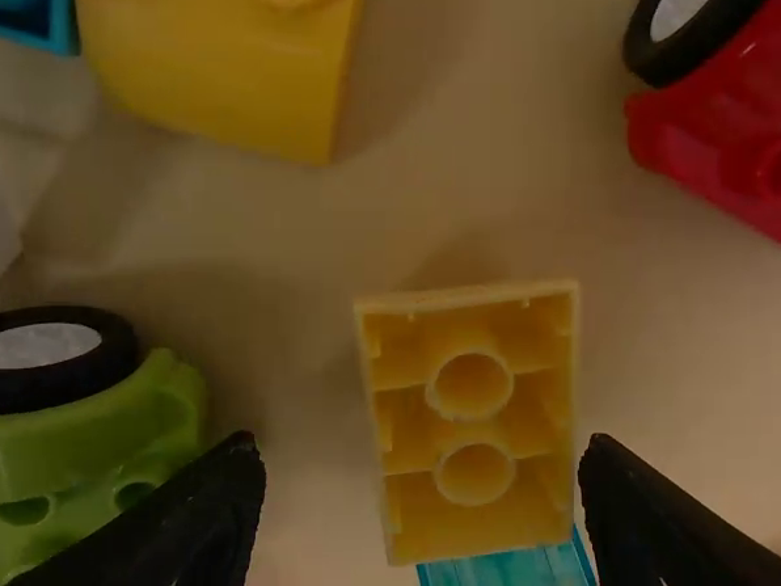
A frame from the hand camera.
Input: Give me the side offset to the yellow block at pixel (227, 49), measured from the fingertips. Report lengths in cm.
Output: Around 2.4 cm left.
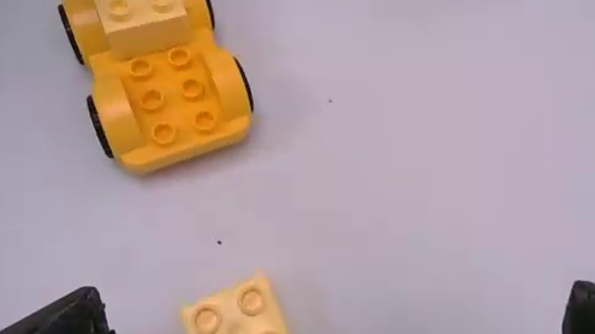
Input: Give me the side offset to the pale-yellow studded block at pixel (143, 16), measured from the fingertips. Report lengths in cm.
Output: Around 7.5 cm left.
